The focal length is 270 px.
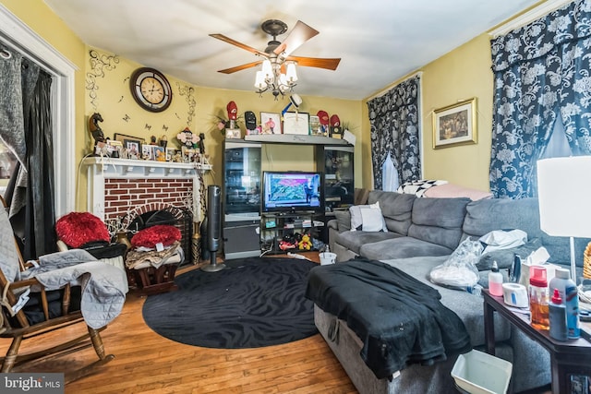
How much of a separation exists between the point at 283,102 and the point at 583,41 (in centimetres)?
340

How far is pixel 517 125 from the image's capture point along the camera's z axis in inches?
91.1

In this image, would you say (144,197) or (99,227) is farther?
(144,197)

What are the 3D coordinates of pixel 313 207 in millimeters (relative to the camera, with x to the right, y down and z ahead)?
(290, 164, 4336)

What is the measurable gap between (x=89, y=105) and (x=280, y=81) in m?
2.03

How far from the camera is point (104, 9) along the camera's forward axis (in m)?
2.24

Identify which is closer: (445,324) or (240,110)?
(445,324)

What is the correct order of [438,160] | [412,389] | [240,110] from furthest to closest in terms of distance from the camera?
1. [240,110]
2. [438,160]
3. [412,389]

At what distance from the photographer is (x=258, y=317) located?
7.15 ft

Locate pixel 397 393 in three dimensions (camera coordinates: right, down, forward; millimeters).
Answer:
(435, 839, 1146)

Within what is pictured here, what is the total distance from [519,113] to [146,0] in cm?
321

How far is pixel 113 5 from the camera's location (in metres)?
2.18

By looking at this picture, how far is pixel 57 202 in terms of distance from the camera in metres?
2.47

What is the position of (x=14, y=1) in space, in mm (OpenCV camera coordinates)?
(-1904, -1325, 1820)

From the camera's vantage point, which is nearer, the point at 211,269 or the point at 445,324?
the point at 445,324

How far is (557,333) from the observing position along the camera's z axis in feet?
2.75

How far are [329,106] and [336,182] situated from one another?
1344mm

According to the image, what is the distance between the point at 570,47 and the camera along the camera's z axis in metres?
1.95

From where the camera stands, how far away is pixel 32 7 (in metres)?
2.00

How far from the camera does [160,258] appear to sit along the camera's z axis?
2625mm

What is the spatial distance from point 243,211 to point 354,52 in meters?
2.54

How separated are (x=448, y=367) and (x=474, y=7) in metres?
2.68

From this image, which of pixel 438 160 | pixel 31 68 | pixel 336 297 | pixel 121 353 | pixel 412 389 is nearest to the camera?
pixel 412 389
